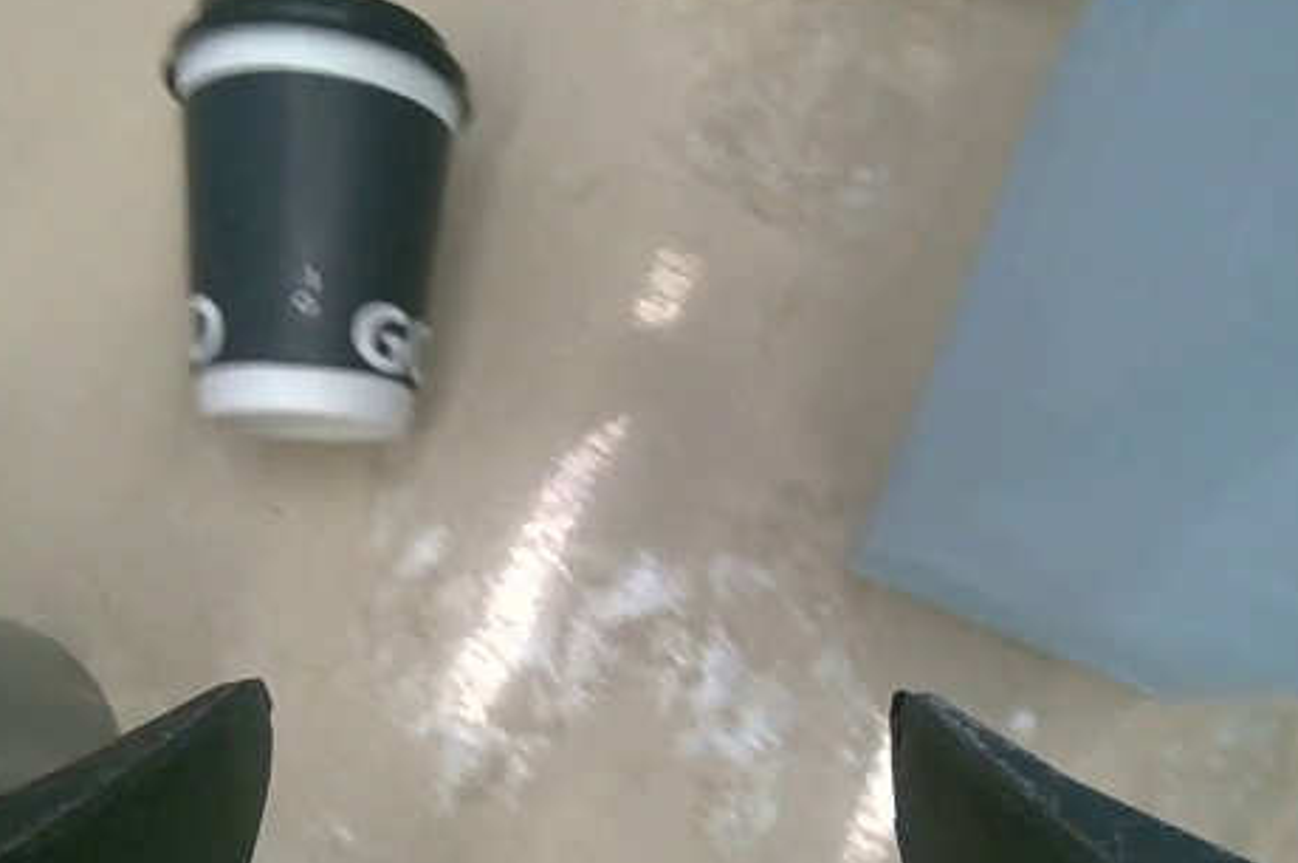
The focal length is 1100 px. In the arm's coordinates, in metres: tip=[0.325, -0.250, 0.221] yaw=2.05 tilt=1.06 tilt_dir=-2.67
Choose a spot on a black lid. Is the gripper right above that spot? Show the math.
Black lid: at (258, 1)
Going straight down, the gripper lands at: (595, 754)
Offset right in the picture ~ -0.093 m
Offset up in the picture ~ 0.200 m
Picture right, in the arm's axes = (cos(yaw), sin(yaw)) = (cos(2.05), sin(2.05)) = (-0.461, 0.887)
Picture up, in the arm's axes = (-sin(yaw), cos(yaw)) = (-0.887, -0.461)
Move = offset right * picture right + offset up * picture up = -0.093 * (-0.461, 0.887) + 0.200 * (-0.887, -0.461) = (-0.135, -0.175) m
New position = tip + move = (0.325, -0.250) + (-0.135, -0.175) = (0.190, -0.425) m
Length of the move = sqrt((-0.135)**2 + (-0.175)**2) = 0.221 m
Lined up (within 0.02 m)? 0.221 >= 0.02, so no
